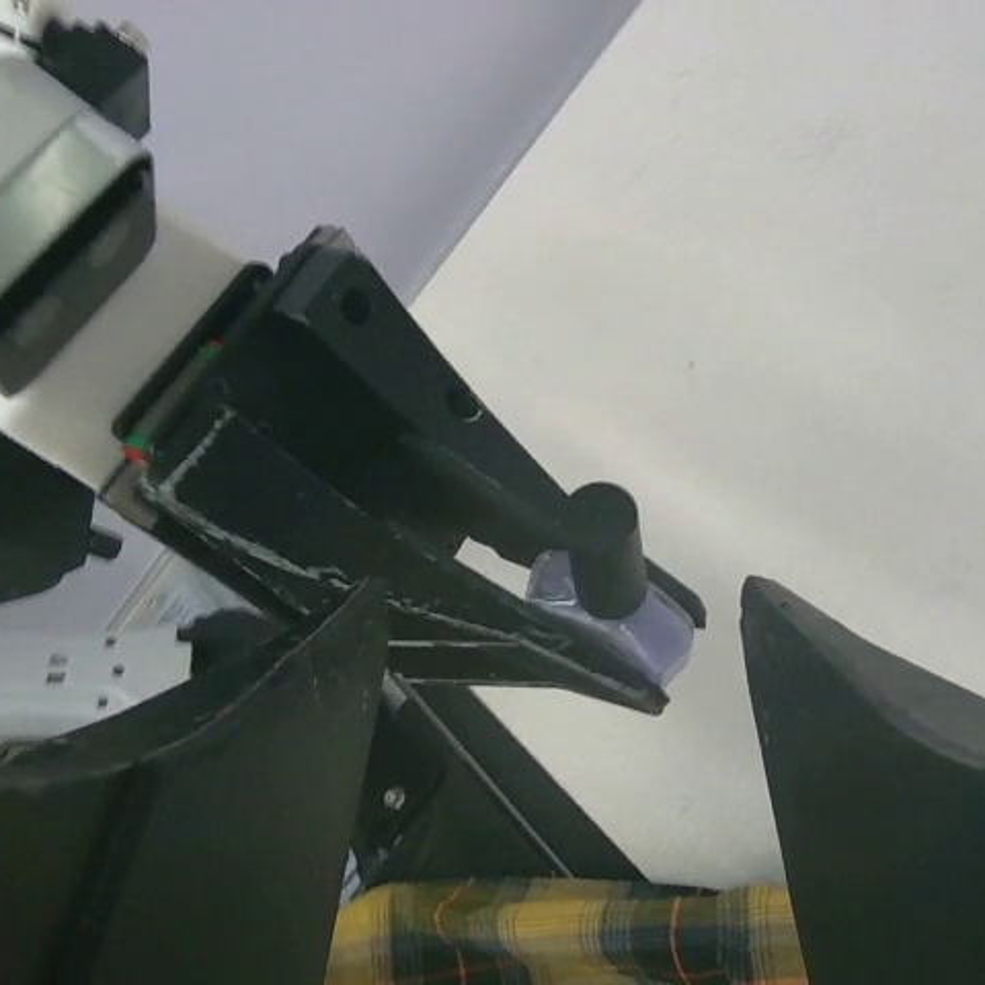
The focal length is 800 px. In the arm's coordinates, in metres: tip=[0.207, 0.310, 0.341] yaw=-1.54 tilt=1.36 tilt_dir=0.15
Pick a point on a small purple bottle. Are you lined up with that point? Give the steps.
Small purple bottle: pixel (594, 583)
Going straight down, the gripper lands at: (654, 651)
Gap right in the picture ~ -0.008 m
Gap up in the picture ~ 0.012 m
Picture right, in the arm's axes = (cos(yaw), sin(yaw)) = (cos(-1.54), sin(-1.54)) = (0.031, -1.000)
Picture up, in the arm's axes = (-sin(yaw), cos(yaw)) = (1.000, 0.031)
Move = gap right * picture right + gap up * picture up = -0.008 * (0.031, -1.000) + 0.012 * (1.000, 0.031) = (0.012, 0.008) m
New position = tip + move = (0.207, 0.310) + (0.012, 0.008) = (0.219, 0.318) m
Length of the move = sqrt(0.012**2 + 0.008**2) = 0.014 m
Lined up (within 0.02 m)? 0.014 < 0.02, so yes
